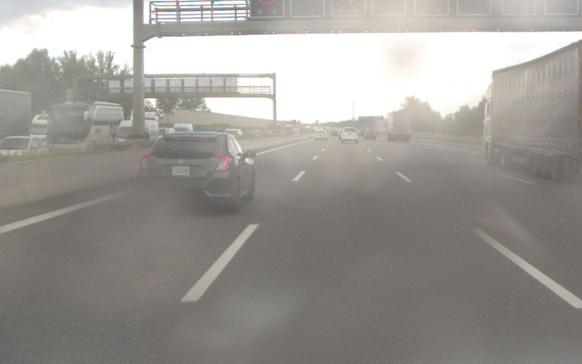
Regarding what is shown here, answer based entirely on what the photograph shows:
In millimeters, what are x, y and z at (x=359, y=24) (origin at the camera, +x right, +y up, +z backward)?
(2926, 6455, -35617)

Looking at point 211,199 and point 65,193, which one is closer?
point 211,199

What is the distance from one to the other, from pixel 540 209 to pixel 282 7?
2123 centimetres

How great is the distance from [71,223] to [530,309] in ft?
29.0

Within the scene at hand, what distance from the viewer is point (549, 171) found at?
88.3 ft

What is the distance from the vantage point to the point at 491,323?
6.69 meters

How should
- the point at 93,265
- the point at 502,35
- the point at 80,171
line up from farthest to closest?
the point at 502,35 → the point at 80,171 → the point at 93,265

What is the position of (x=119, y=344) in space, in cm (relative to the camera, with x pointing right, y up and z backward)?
(-122, -111, -624)

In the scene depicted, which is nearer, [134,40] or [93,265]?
[93,265]

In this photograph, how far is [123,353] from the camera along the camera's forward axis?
6.01 meters

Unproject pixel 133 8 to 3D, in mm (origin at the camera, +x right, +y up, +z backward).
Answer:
(-6719, 7109, -36223)

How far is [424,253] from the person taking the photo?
1051 cm

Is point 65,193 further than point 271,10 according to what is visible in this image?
No

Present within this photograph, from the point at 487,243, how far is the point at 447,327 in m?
5.17

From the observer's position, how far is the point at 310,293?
798 cm

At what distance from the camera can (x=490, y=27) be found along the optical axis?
1393 inches

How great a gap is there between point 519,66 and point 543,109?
447 centimetres

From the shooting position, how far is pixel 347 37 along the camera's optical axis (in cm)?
3618

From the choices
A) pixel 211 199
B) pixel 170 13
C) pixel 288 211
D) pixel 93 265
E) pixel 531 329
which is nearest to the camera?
pixel 531 329

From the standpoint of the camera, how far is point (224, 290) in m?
8.17

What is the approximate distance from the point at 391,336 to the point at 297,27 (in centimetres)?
3051

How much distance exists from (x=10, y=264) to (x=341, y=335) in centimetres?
503

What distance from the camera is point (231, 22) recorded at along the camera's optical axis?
3639 centimetres
